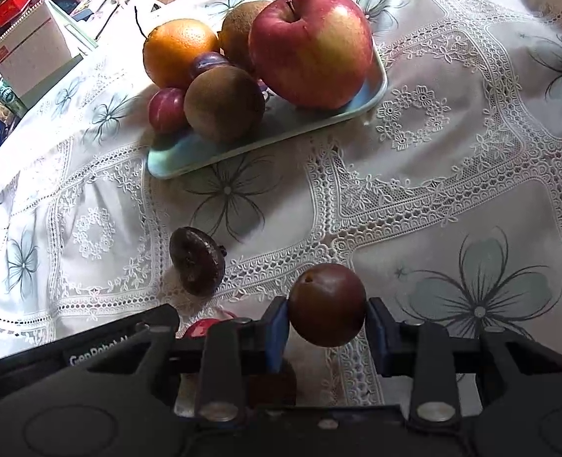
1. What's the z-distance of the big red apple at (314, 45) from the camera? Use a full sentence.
The z-distance from the camera to the big red apple at (314, 45) is 0.184 m.
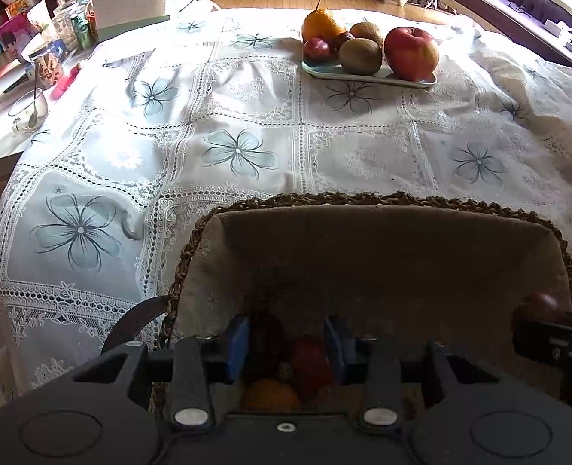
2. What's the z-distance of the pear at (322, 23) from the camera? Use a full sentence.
The z-distance from the camera to the pear at (322, 23) is 0.404 m.
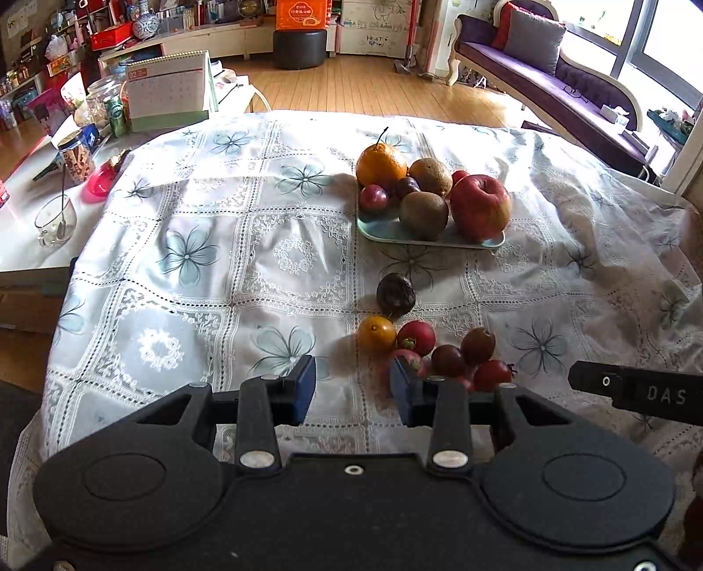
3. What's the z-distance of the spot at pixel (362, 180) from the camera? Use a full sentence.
The z-distance from the camera to the spot at pixel (362, 180) is 0.424 m.
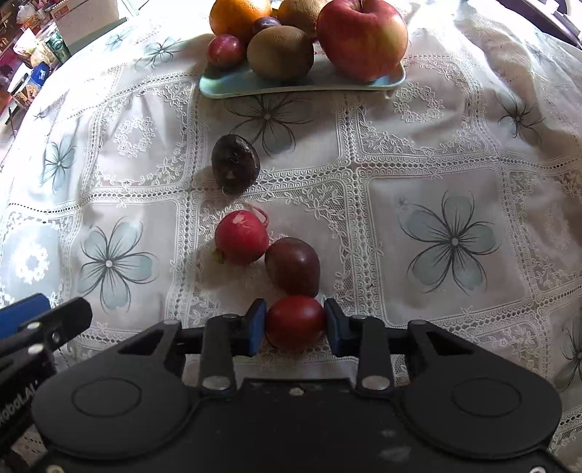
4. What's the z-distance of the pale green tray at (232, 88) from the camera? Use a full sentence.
The z-distance from the camera to the pale green tray at (232, 88) is 0.218 m.
